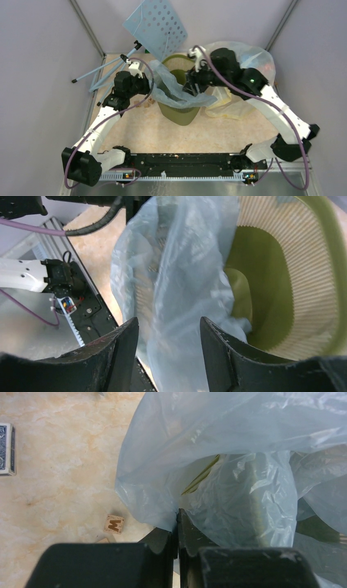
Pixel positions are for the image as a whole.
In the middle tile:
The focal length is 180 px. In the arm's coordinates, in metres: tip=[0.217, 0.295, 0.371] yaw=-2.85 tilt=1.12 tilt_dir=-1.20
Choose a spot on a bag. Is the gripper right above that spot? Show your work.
Bag: pixel (180, 277)
Going straight down, the gripper lands at: (178, 325)
Offset right in the picture ≈ 0.003 m
Offset up in the picture ≈ 0.059 m
Picture right, in the arm's axes = (cos(yaw), sin(yaw)) = (cos(-2.85), sin(-2.85)) = (-0.958, -0.287)
Picture up, in the arm's axes = (-sin(yaw), cos(yaw)) = (0.287, -0.958)
Move = offset right × picture right + offset up × picture up = 0.003 × (-0.958, -0.287) + 0.059 × (0.287, -0.958) = (0.014, -0.057) m
Target = tip + move = (0.217, 0.295) + (0.014, -0.057) = (0.231, 0.238) m
Distance to move = √(0.014² + (-0.057)²) = 0.059 m
Lined up (within 0.02 m)? 0.059 ≥ 0.02, so no
